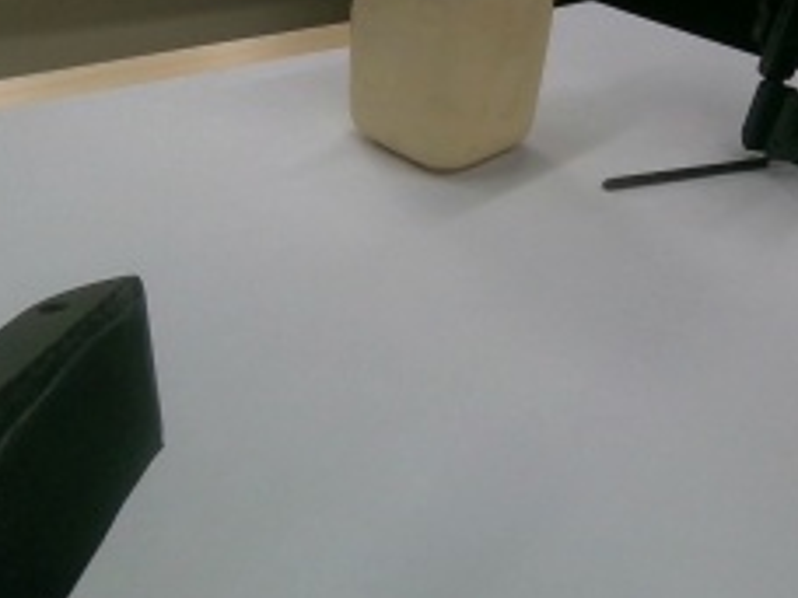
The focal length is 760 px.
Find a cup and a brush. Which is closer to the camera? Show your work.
Cup: pixel (453, 43), depth ≈ 34.7 cm
Brush: pixel (691, 176), depth ≈ 41.6 cm
Comparison: 34.7 < 41.6
Closer to the camera: cup
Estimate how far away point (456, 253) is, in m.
0.33
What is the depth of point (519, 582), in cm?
19.8
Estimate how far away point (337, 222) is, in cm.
34.1
